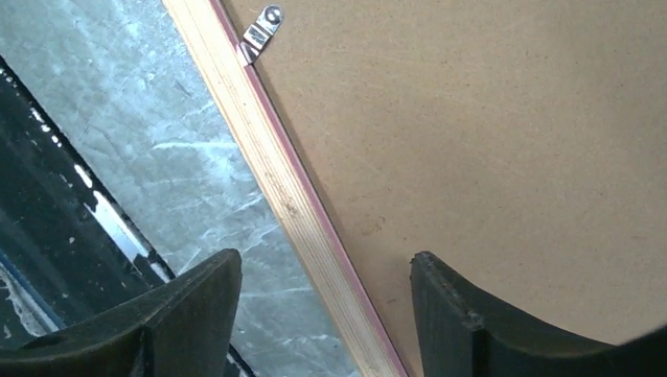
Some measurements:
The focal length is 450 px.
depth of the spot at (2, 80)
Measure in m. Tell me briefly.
Depth: 0.190 metres.
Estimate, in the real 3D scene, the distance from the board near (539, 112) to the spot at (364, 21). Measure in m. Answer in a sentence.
They're about 0.071 metres apart.
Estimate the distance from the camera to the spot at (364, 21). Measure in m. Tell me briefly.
Around 0.158 metres.
